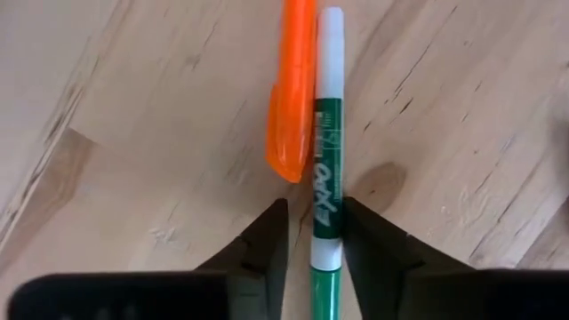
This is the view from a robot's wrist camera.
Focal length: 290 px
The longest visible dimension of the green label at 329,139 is 4 cm.
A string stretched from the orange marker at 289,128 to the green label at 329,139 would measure 1 cm.
